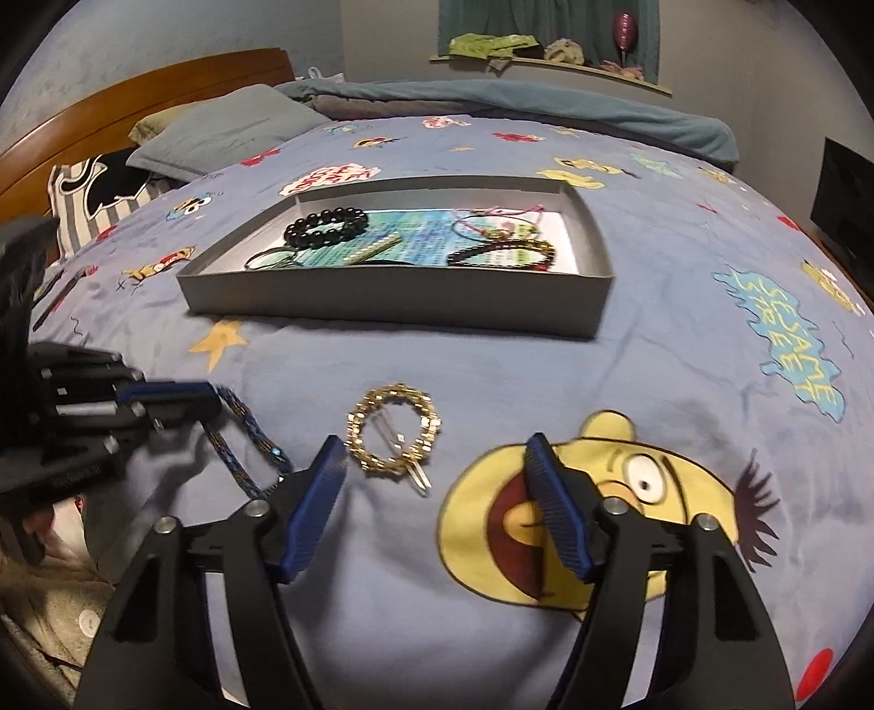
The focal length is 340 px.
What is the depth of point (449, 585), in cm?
10.2
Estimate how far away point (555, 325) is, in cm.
15.6
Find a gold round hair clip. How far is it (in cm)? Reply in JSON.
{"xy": [408, 457], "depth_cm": 12.8}
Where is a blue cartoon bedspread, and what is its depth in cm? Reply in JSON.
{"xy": [720, 392], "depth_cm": 12.1}
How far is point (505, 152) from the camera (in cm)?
51.7
